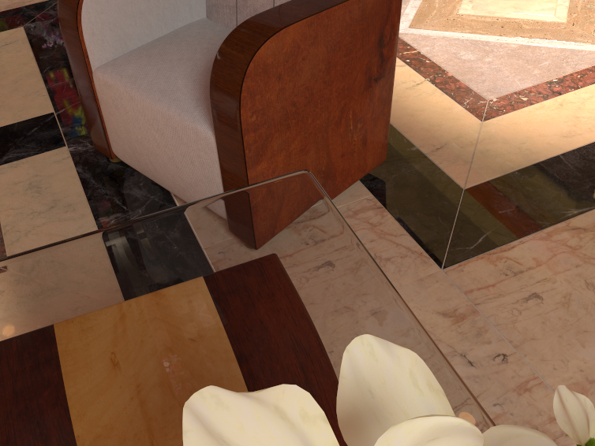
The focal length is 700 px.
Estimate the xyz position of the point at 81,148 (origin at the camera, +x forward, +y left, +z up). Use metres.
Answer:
(2.21, 0.70, 0.24)

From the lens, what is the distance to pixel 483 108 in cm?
225

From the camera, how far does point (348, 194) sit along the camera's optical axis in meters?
1.97

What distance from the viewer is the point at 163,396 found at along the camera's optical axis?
91 cm

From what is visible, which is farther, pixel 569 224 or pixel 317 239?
pixel 569 224

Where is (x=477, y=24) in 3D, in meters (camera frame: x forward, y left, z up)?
(2.69, -0.69, 0.77)

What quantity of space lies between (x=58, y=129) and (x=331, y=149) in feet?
3.44

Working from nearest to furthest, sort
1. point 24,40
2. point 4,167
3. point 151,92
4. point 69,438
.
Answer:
1. point 69,438
2. point 151,92
3. point 4,167
4. point 24,40

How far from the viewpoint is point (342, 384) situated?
390mm

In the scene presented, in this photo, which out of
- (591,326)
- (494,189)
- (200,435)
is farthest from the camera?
(494,189)

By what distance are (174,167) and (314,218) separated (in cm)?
73

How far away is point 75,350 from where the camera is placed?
970mm

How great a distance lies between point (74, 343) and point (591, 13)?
2.45 m

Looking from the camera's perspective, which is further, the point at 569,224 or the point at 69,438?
the point at 569,224

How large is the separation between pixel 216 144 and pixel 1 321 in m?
0.71

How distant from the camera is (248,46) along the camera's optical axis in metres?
1.43

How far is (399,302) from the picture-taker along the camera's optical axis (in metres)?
1.00

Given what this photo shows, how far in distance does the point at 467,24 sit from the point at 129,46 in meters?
1.40

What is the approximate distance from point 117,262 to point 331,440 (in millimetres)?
873

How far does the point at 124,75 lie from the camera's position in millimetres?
1818

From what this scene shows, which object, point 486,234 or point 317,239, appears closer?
point 317,239

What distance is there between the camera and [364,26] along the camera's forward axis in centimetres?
165

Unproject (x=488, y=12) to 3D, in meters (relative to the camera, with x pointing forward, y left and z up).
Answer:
(2.76, -0.76, 0.84)
